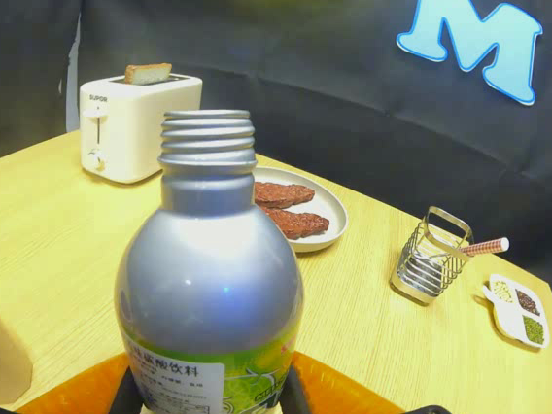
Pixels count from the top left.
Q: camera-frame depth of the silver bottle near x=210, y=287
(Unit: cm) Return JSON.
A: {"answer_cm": 7.7}
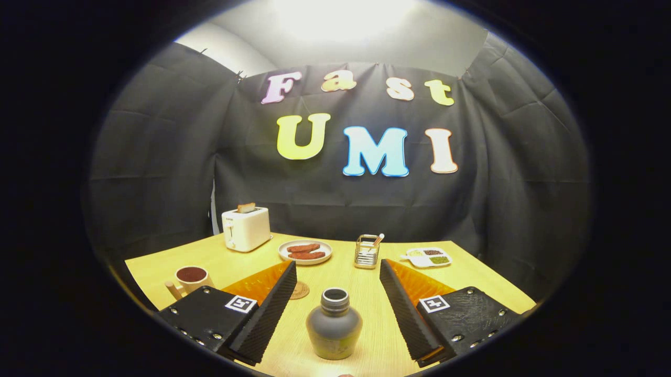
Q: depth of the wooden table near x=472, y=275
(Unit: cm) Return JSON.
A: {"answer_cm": 34.8}
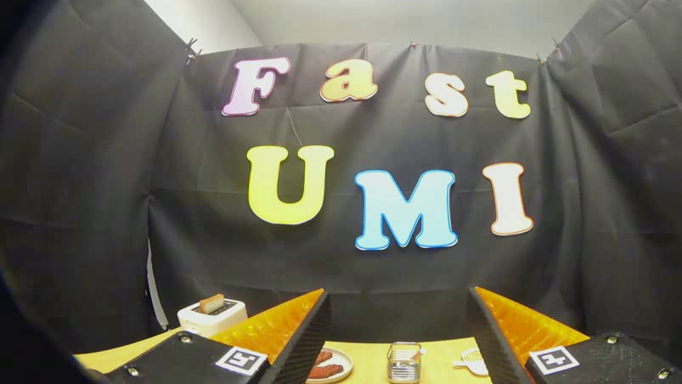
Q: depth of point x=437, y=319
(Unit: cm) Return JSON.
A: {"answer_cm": 78.3}
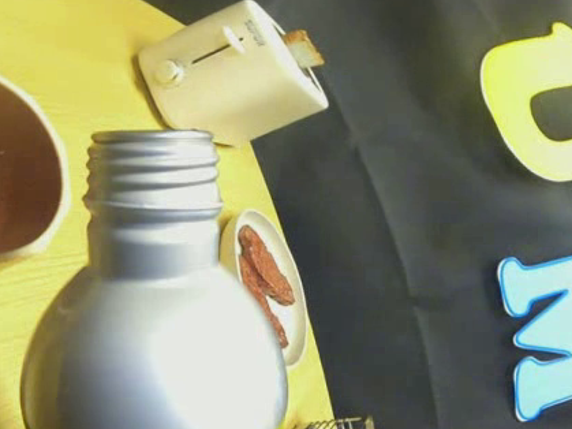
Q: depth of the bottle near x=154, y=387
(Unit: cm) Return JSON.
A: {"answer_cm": 7.2}
